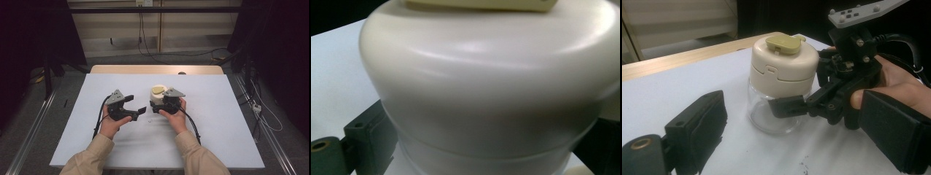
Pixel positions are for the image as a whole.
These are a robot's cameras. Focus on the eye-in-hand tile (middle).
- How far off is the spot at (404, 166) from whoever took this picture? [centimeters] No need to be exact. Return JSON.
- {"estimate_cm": 13}
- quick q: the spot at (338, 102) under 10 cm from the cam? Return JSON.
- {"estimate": false}
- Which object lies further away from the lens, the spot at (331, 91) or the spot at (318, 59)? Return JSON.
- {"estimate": "spot at (318, 59)"}
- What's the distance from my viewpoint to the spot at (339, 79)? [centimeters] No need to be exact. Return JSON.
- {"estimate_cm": 21}
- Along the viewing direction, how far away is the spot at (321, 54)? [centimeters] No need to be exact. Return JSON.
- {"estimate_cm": 26}
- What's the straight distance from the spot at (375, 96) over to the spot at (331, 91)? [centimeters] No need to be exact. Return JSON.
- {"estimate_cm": 6}
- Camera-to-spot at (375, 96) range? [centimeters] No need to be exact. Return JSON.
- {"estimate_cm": 19}
